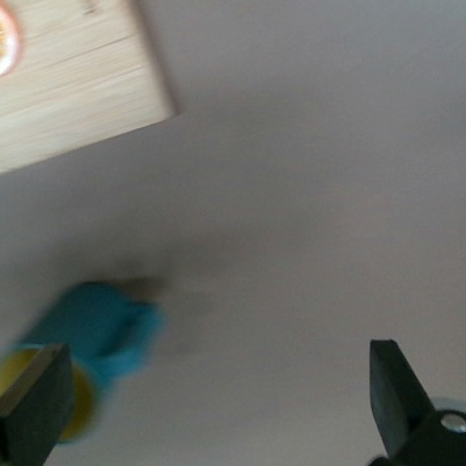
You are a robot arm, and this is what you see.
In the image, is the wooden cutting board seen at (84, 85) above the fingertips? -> Yes.
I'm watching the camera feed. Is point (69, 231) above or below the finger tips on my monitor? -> Point (69, 231) appears above the finger tips in the shot.
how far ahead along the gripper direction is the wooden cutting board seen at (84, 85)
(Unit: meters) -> Measured along the approach axis, the fingertips are short of the wooden cutting board seen at (84, 85) by 0.209 m.
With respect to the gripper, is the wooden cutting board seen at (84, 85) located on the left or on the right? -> With the gripper as reference, the wooden cutting board seen at (84, 85) sits to the left.
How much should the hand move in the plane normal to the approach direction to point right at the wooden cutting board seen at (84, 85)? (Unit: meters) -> The alignment correction needed for the wooden cutting board seen at (84, 85) in the end effector's frame is 0.108 m left and 0.094 m up.
